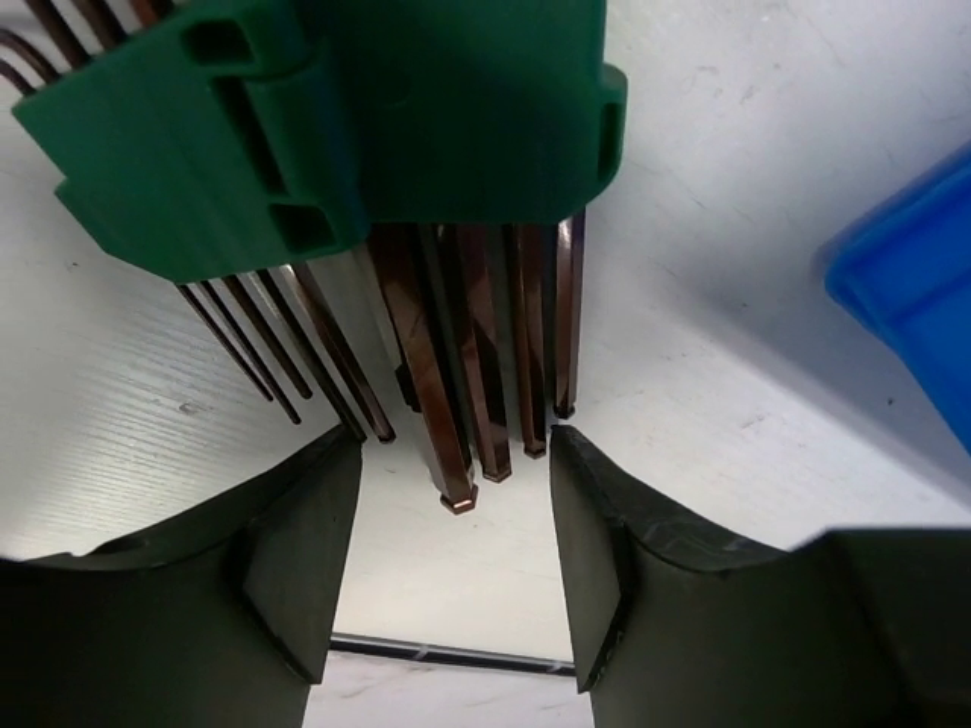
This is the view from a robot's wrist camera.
[request] Report fingertip-to-blue tray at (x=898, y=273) range. (in m) Answer in JSON.
[reply] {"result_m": 0.098}
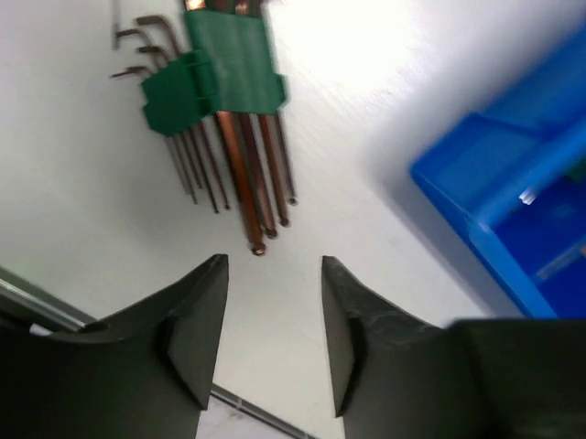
[request] Report fingertip-to-blocky green moulded holder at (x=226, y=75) range. (in m) Answer in JSON.
[reply] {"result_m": 0.107}
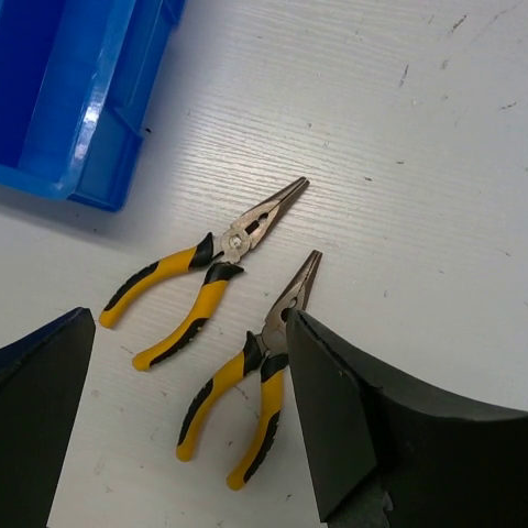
[request] Report fingertip-to-pliers at (x=220, y=252) range. (in m) Answer in JSON.
[reply] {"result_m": 0.140}
